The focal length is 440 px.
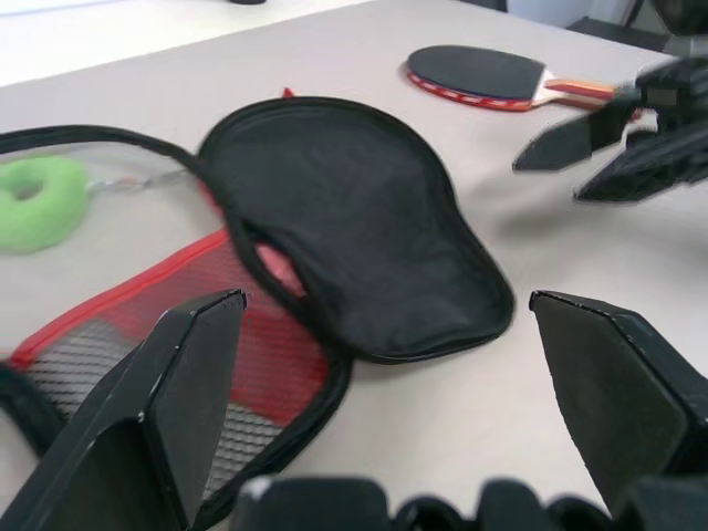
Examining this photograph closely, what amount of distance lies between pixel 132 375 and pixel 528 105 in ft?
1.508

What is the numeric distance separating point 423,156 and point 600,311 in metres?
0.277

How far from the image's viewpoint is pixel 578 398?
0.279 ft

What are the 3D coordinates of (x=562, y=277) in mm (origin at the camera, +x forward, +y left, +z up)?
(265, -127, -6)

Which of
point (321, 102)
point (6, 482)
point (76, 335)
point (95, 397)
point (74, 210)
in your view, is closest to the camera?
point (95, 397)

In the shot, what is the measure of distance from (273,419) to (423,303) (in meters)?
0.095

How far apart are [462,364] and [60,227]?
249 millimetres

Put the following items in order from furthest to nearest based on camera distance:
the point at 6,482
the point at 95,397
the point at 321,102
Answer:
the point at 321,102 → the point at 6,482 → the point at 95,397

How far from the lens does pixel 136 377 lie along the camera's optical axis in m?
0.063

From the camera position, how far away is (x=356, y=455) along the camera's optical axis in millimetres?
181

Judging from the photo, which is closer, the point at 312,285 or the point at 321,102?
the point at 312,285

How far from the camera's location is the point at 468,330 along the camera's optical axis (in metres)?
0.222

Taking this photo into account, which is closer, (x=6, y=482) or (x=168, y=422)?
(x=168, y=422)

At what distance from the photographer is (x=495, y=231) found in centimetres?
29.2

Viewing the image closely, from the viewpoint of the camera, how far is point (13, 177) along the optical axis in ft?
0.928

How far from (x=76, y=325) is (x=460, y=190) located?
258 millimetres

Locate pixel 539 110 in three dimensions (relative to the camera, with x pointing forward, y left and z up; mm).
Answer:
(441, -187, 160)

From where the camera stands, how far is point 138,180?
30.1 centimetres

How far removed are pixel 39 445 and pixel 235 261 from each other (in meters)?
0.119

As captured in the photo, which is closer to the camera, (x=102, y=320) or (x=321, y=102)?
(x=102, y=320)

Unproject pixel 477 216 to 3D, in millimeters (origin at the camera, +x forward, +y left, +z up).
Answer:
(303, -85, 35)

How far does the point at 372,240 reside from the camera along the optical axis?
0.265 m

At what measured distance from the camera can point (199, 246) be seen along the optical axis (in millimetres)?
249
